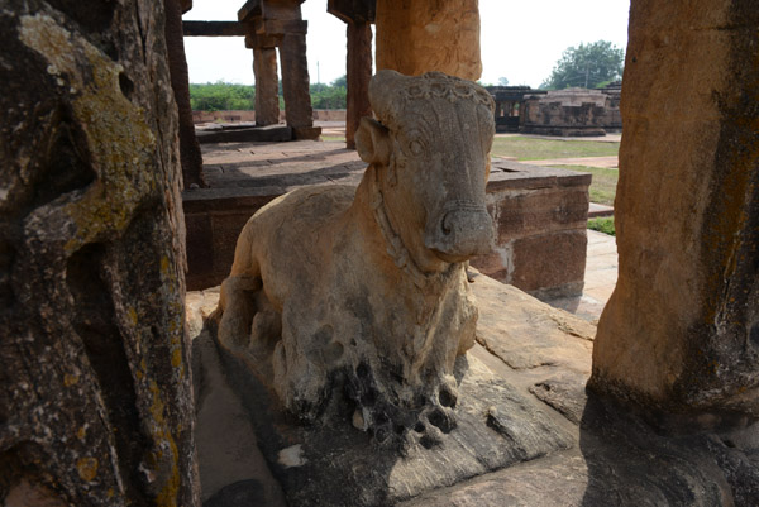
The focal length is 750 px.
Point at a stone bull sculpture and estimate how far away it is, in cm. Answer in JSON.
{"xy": [372, 266], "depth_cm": 191.4}
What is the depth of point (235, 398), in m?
2.133
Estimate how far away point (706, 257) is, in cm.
180.4
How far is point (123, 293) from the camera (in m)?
1.207
